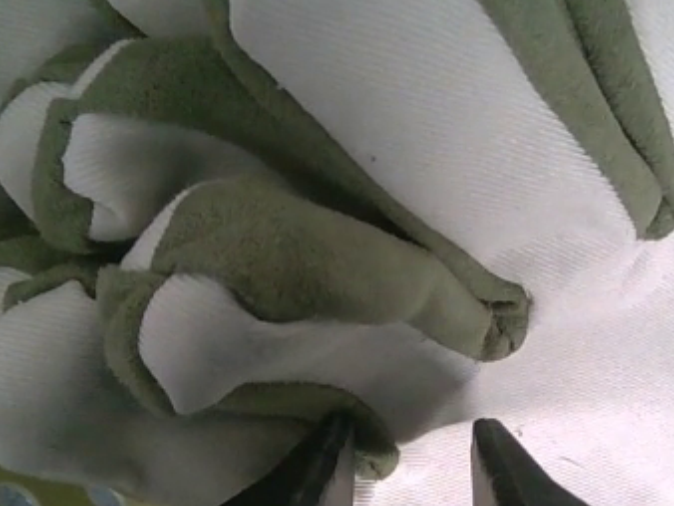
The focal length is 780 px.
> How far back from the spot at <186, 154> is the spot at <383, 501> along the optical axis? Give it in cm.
5.4
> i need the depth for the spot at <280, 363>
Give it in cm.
10.8
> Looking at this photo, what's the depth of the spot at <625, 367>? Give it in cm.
14.7
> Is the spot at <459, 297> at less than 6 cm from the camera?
no
